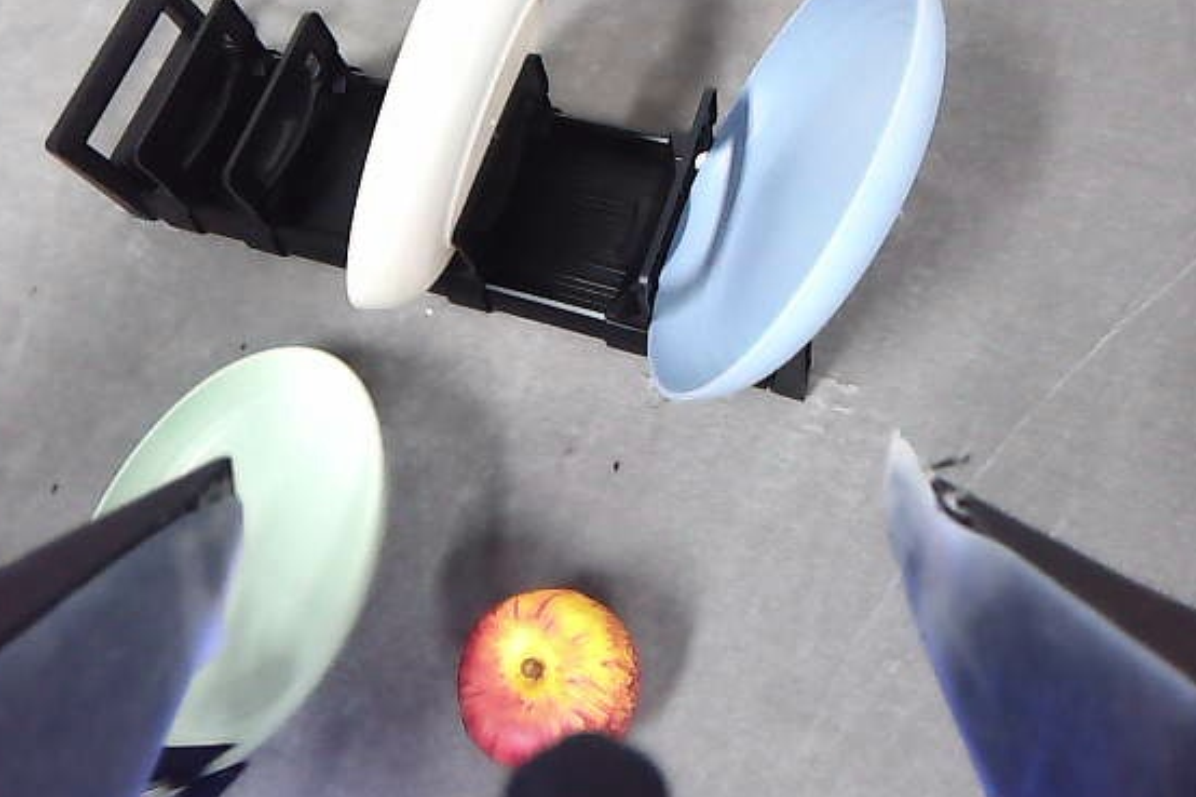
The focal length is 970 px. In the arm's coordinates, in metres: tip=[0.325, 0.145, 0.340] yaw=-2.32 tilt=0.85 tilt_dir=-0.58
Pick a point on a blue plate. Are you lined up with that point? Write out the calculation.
Blue plate: pixel (804, 171)
Spot straight below the gripper: (698, 691)
Error right in the picture ≈ 0.059 m
Error up in the picture ≈ 0.194 m
Picture right, in the arm's axes = (cos(yaw), sin(yaw)) = (cos(-2.32), sin(-2.32)) = (-0.681, -0.732)
Picture up, in the arm's axes = (-sin(yaw), cos(yaw)) = (0.732, -0.681)
Move = error right × picture right + error up × picture up = 0.059 × (-0.681, -0.732) + 0.194 × (0.732, -0.681) = (0.102, -0.175) m
Target = tip + move = (0.325, 0.145) + (0.102, -0.175) = (0.427, -0.030) m
Distance to move = √(0.102² + (-0.175)²) = 0.203 m
Lined up (within 0.02 m)? 0.203 ≥ 0.02, so no
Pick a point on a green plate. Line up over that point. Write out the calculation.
Green plate: pixel (264, 528)
Spot straight below the gripper: (698, 691)
Error right in the picture ≈ -0.208 m
Error up in the picture ≈ 0.074 m
Picture right, in the arm's axes = (cos(yaw), sin(yaw)) = (cos(-2.32), sin(-2.32)) = (-0.681, -0.732)
Picture up, in the arm's axes = (-sin(yaw), cos(yaw)) = (0.732, -0.681)
Move = error right × picture right + error up × picture up = -0.208 × (-0.681, -0.732) + 0.074 × (0.732, -0.681) = (0.196, 0.102) m
Target = tip + move = (0.325, 0.145) + (0.196, 0.102) = (0.521, 0.247) m
Distance to move = √(0.196² + 0.102²) = 0.221 m
Lined up before moving (within 0.02 m)? 0.221 ≥ 0.02, so no
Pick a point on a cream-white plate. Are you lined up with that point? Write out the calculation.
Cream-white plate: pixel (452, 85)
Spot straight below the gripper: (698, 691)
Error right in the picture ≈ -0.064 m
Error up in the picture ≈ 0.173 m
Picture right, in the arm's axes = (cos(yaw), sin(yaw)) = (cos(-2.32), sin(-2.32)) = (-0.681, -0.732)
Picture up, in the arm's axes = (-sin(yaw), cos(yaw)) = (0.732, -0.681)
Move = error right × picture right + error up × picture up = -0.064 × (-0.681, -0.732) + 0.173 × (0.732, -0.681) = (0.170, -0.071) m
Target = tip + move = (0.325, 0.145) + (0.170, -0.071) = (0.495, 0.074) m
Distance to move = √(0.170² + (-0.071)²) = 0.184 m
Lined up (within 0.02 m)? 0.184 ≥ 0.02, so no
